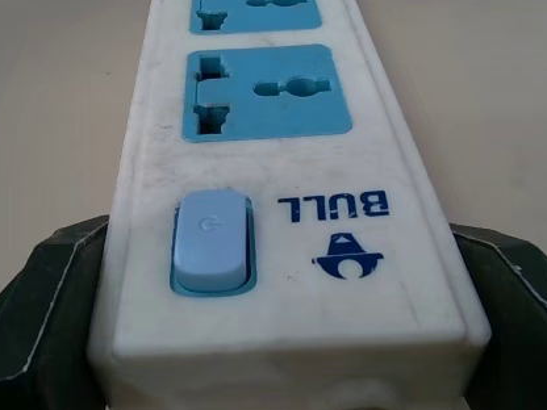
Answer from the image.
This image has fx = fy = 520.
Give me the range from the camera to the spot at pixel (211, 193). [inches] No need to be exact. The camera is 3 in from the spot at pixel (211, 193).
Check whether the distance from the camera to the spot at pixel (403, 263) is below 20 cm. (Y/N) Y
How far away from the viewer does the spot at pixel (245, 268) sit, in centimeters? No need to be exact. 7 cm, roughly.
